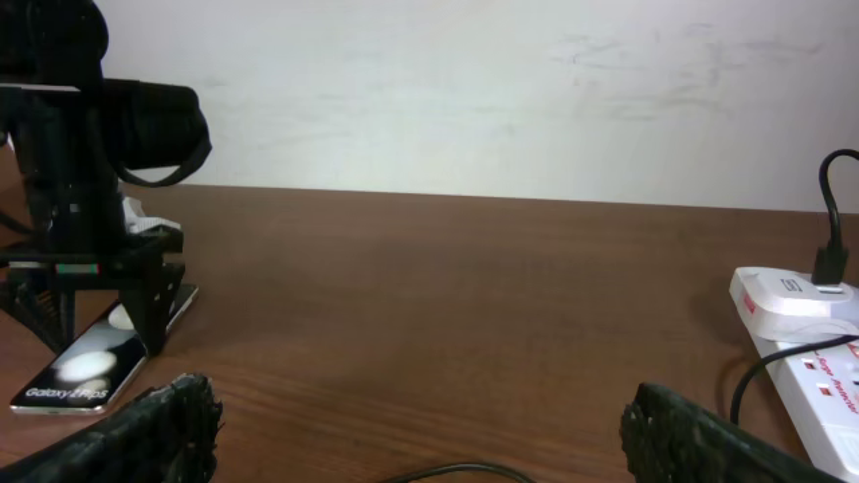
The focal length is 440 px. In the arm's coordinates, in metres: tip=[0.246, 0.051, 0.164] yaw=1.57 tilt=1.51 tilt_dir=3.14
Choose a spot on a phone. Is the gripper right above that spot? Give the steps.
Phone: at (82, 381)
Going straight down, the gripper lands: below the picture
Error right in the picture: about -0.288 m
Error up in the picture: about 0.184 m
Picture right, in the arm's axes = (cos(yaw), sin(yaw)) = (cos(1.57), sin(1.57)) = (0.001, 1.000)
Picture up, in the arm's axes = (-sin(yaw), cos(yaw)) = (-1.000, 0.001)
Move = error right * picture right + error up * picture up = -0.288 * (0.001, 1.000) + 0.184 * (-1.000, 0.001) = (-0.184, -0.288) m
Target = tip + move = (0.246, 0.051) + (-0.184, -0.288) = (0.062, -0.237) m
Length of the move = sqrt((-0.184)^2 + (-0.288)^2) = 0.342 m
Lined up (within 0.02 m)? 0.342 >= 0.02, so no
